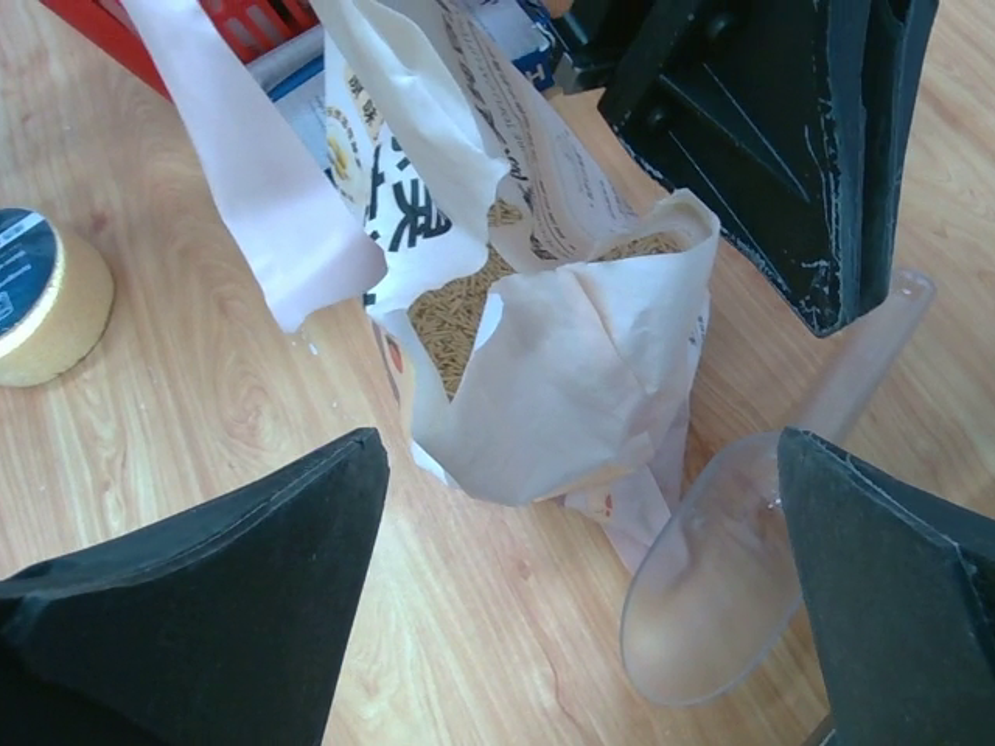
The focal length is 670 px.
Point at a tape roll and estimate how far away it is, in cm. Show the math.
Location: (22, 288)
Edge pixels: (21, 209), (21, 386)
Size in the image = 386 - 209 = 177 px
Real size ≈ 10.8 cm
Depth = focal length * real size / size in the image = 670 * 10.8 / 177 = 40.9 cm
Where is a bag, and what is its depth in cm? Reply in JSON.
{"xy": [540, 299], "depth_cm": 14.8}
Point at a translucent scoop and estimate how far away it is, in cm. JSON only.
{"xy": [712, 602], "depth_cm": 30.3}
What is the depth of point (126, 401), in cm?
39.0
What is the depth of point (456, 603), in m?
0.321
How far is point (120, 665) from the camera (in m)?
0.066
